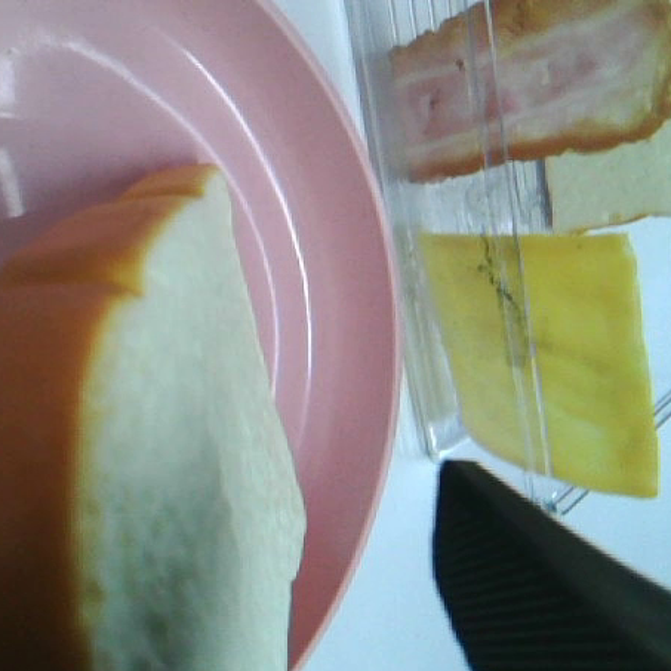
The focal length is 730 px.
claw tip to the bacon distance (inches): 5.6
